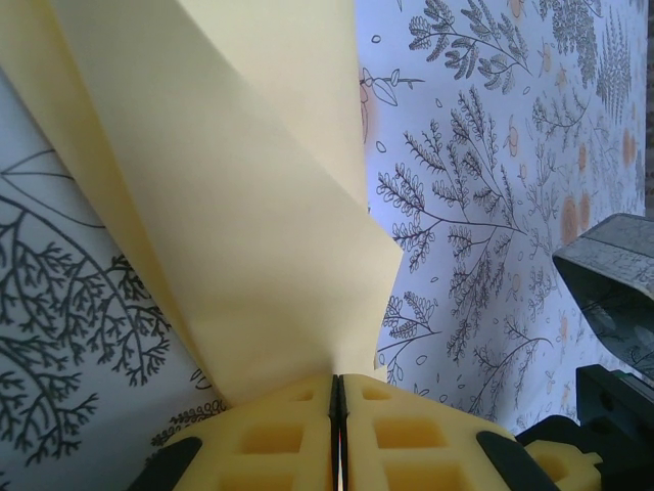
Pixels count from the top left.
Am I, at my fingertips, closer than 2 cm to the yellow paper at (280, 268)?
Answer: No.
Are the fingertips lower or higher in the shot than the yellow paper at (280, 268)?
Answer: Lower.
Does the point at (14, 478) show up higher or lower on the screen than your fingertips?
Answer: Lower.
